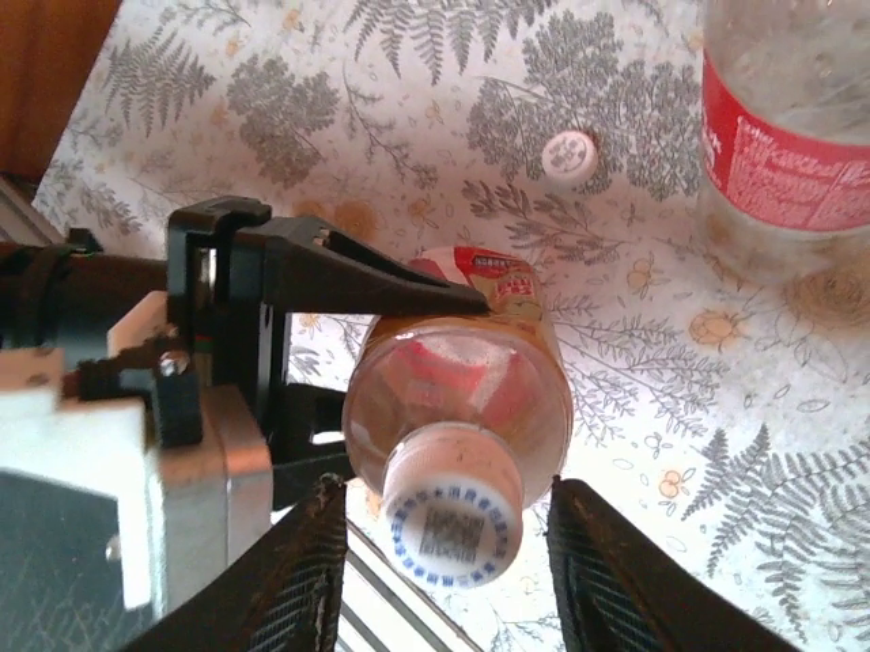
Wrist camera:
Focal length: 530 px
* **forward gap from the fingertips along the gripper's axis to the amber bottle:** 0.043 metres
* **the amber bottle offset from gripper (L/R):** 0.003 metres right
